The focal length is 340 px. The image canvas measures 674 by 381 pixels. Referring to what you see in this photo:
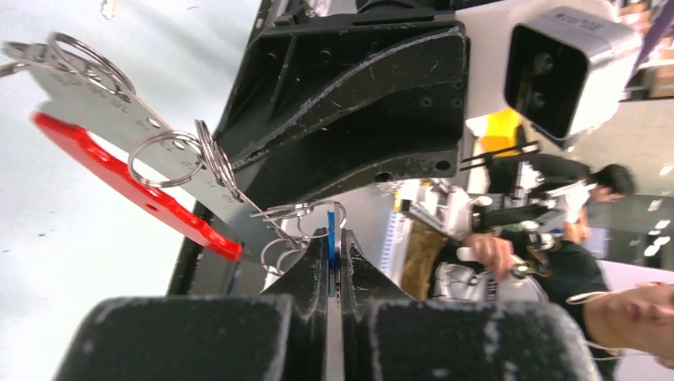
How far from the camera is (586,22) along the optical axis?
131mm

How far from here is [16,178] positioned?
0.925ft

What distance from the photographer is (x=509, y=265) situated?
3.122 ft

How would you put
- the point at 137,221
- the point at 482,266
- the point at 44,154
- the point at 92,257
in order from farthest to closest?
the point at 482,266, the point at 137,221, the point at 92,257, the point at 44,154

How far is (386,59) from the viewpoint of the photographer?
14.2cm

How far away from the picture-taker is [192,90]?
402mm

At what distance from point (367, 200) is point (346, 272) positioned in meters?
0.648

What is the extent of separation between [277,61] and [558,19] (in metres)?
0.126

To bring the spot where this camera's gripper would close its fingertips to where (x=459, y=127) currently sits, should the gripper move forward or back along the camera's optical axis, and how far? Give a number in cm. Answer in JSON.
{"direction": "forward", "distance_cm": 2.7}

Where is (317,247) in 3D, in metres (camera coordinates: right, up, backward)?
(-0.007, -0.019, -0.112)

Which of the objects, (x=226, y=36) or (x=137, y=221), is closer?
(x=137, y=221)

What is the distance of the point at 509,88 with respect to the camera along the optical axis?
6.51 inches

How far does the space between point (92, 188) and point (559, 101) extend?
0.380 metres

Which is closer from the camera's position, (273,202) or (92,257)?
(273,202)

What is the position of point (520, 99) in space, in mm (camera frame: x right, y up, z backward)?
(86, 44, -162)

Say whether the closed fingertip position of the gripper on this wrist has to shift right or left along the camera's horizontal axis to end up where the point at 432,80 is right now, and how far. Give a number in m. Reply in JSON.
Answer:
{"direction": "right", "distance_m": 0.042}

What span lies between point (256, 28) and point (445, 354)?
0.511 metres

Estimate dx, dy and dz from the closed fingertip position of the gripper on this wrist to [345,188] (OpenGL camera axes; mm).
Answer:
(5, 20, -36)

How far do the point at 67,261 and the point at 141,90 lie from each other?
7.13 inches

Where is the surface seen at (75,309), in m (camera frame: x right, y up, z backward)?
(-0.252, -0.113, -0.323)

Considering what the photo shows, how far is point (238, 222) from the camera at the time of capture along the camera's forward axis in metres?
0.156

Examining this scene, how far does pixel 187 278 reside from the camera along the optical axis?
41.3cm

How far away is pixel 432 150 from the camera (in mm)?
179

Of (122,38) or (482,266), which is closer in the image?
(122,38)

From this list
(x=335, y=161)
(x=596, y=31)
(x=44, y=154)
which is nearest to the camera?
(x=596, y=31)

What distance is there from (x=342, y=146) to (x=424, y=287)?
963 millimetres

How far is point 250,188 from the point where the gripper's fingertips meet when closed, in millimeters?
59
